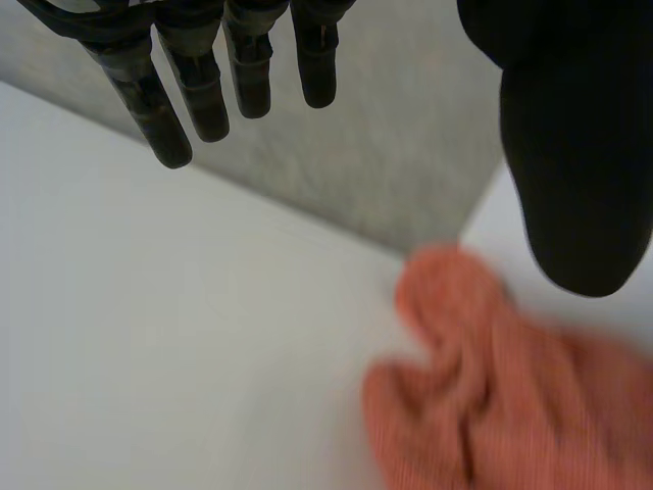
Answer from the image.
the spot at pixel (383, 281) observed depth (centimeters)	52.7
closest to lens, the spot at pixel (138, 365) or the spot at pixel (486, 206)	spot at pixel (138, 365)
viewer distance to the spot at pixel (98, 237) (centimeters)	45.7
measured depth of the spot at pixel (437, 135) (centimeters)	52.9
